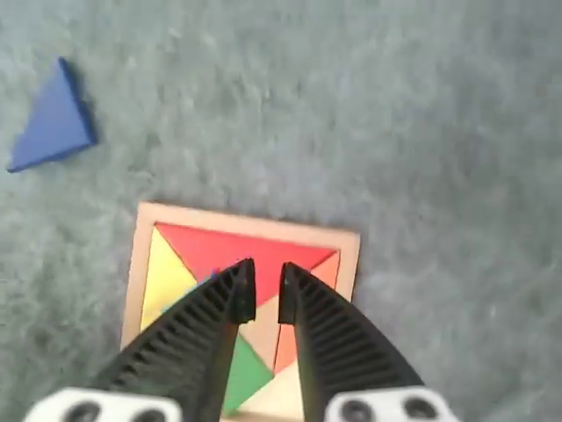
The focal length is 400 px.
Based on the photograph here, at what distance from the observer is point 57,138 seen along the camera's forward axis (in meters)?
0.229

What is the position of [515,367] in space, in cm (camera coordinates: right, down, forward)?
(13.5, 9.0, 22.6)

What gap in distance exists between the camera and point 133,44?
233 mm

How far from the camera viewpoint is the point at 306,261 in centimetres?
22.2

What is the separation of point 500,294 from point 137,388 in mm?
212

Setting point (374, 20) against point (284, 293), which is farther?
point (374, 20)

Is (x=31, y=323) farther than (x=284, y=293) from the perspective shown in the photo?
Yes

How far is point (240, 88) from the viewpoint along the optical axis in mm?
230

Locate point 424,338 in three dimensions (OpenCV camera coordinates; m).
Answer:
(0.084, 0.075, 0.228)

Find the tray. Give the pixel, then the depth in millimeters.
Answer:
(255, 220), 226 millimeters

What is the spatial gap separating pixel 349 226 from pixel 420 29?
116mm

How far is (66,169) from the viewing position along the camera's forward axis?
0.780 ft

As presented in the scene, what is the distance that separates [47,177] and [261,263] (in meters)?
0.138

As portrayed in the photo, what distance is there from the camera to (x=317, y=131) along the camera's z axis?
0.228 metres

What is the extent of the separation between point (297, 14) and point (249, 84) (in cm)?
4.7

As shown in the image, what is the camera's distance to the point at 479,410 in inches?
8.96

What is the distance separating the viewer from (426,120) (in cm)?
22.5
